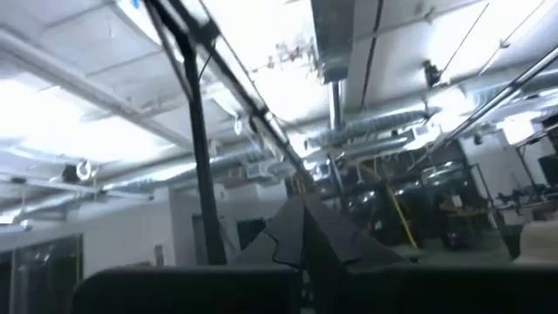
Q: Estimate how far from the lens pixel x=547, y=98 is. No need to be exact.
A: 4.8 m
Q: which one closer to camera, pixel x=272, y=192 or pixel x=263, y=30?
A: Pixel x=263, y=30
Q: I need to know if pixel x=120, y=107 is closer than 7.6 m to the camera.
A: Yes
Q: Give me the depth of pixel x=277, y=174. No need to be exact.
A: 5.6 m
Q: In this picture, how far from the camera is pixel x=486, y=12? No need to be exact.
A: 3.2 m
